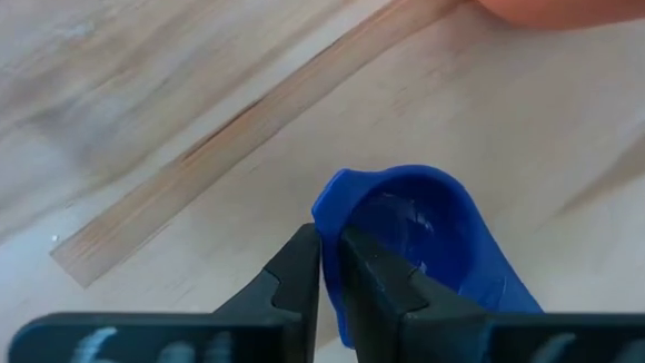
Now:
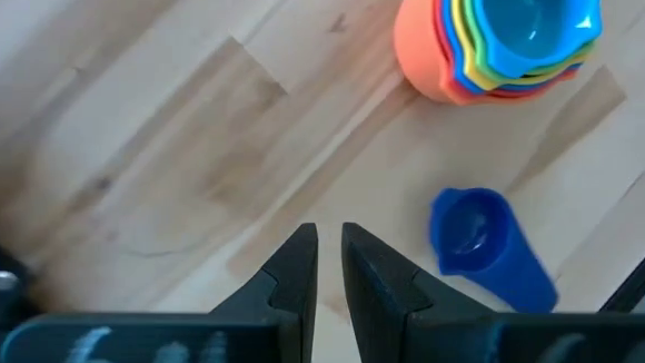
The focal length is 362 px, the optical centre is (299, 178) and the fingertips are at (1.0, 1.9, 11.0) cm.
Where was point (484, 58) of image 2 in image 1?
out of view
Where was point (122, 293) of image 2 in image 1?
out of view
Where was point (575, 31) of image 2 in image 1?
out of view
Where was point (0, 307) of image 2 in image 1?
out of view
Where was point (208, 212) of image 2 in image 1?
[23, 152]
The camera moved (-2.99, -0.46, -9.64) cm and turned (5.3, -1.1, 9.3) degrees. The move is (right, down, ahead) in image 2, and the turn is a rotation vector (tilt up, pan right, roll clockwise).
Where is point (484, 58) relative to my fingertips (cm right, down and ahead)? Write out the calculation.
In image 1: out of view, so can't triangulate
Estimated depth ≈ 15.5 cm
Right of the camera = (x − centre x) × depth ÷ focal length = (484 − 299) × 15.5 ÷ 362 = 7.9 cm
Down from the camera = (y − centre y) × depth ÷ focal length = (58 − 178) × 15.5 ÷ 362 = -5.1 cm
From the fingertips = (right, down, depth) − fingertips = (7.9, -5.1, 15.5) − (1.0, 1.9, 11.0) = (6.9, -7.0, 4.5) cm
Between the fingers? no
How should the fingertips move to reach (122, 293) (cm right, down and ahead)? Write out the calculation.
In image 1: out of view, so can't triangulate
Estimated depth ≈ 20.3 cm
Right of the camera = (x − centre x) × depth ÷ focal length = (122 − 299) × 20.3 ÷ 362 = -9.9 cm
Down from the camera = (y − centre y) × depth ÷ focal length = (293 − 178) × 20.3 ÷ 362 = 6.4 cm
From the fingertips = (right, down, depth) − fingertips = (-9.9, 6.4, 20.3) − (1.0, 1.9, 11.0) = (-10.9, 4.5, 9.3) cm
Between the fingers? no
